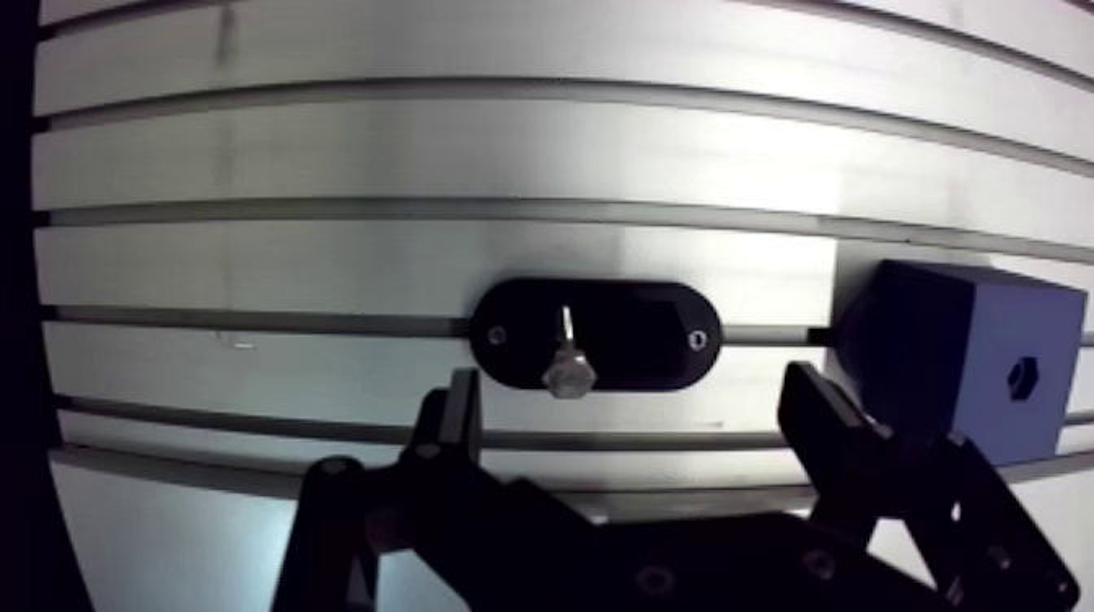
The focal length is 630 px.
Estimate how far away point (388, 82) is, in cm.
24.5
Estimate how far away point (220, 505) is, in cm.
26.6
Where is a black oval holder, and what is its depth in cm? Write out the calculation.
Position in the image: (652, 334)
Opposite edges: (467, 332), (723, 337)
Size in the image = √((723 − 467)² + (337 − 332)²) = 256 px
Actual size ≈ 10.5 cm
Distance = focal length × actual size ÷ size in the image = 630 × 10.5 ÷ 256 = 25.8 cm
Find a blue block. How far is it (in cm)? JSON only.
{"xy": [961, 367], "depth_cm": 19.1}
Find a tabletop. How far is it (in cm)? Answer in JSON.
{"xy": [326, 161], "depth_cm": 24.7}
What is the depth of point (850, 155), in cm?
24.3
